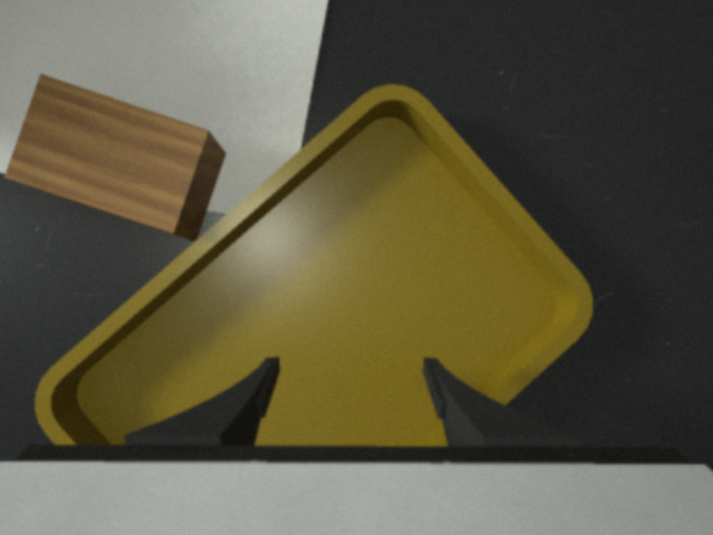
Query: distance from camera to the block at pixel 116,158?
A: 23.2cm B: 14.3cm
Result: B
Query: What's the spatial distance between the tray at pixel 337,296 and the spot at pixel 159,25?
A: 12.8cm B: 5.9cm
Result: A
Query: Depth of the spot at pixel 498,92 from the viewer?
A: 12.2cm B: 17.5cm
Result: B
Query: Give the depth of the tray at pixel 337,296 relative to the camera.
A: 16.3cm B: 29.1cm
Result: A
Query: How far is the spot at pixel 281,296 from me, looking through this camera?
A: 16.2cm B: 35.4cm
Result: A
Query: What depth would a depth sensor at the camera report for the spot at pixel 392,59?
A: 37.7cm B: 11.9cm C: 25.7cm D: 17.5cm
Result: D
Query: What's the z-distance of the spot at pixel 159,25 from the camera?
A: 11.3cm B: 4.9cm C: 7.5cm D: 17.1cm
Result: D
